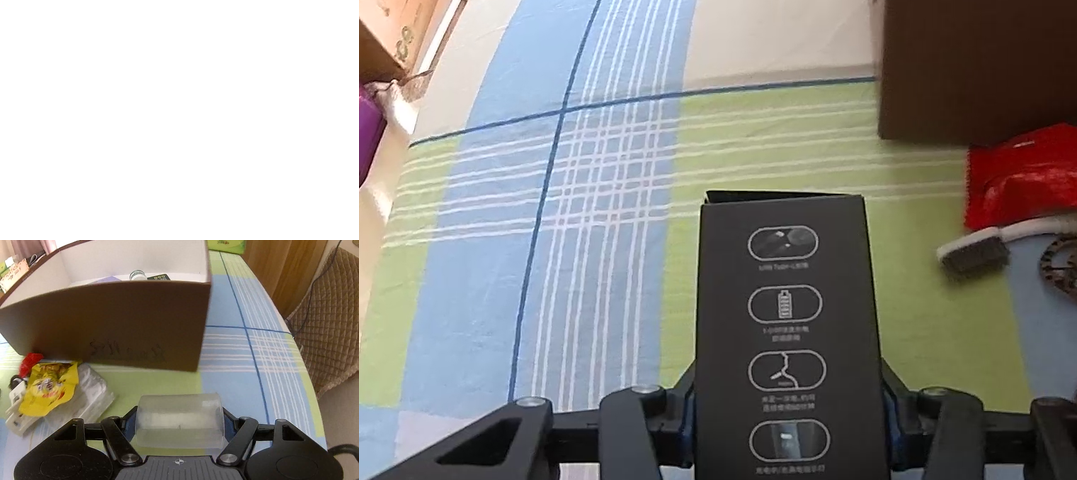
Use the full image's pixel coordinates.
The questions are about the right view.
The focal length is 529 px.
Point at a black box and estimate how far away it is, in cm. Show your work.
Pixel: (788, 355)
Endpoints: (696, 352), (879, 352)
Size in pixels = 879 - 696 = 183 px
True size ≈ 4.1 cm
Distance from the camera = focal length · true size / size in pixels = 529 · 4.1 / 183 = 11.9 cm
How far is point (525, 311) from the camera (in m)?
0.224
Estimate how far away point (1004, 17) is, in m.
0.167
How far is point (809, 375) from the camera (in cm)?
11.4
